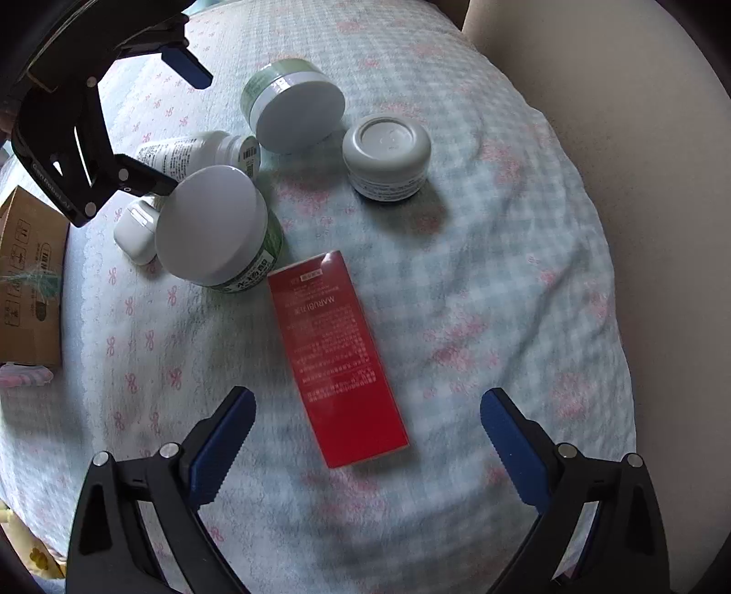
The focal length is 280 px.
Not the length, the width: how wide is the red box?
~40 millimeters
Find the distance between the bedspread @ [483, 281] and the camera.
~177 millimeters
Please estimate how far the bottle @ [176, 157] lies from the red box @ [346, 395].
~187 millimeters
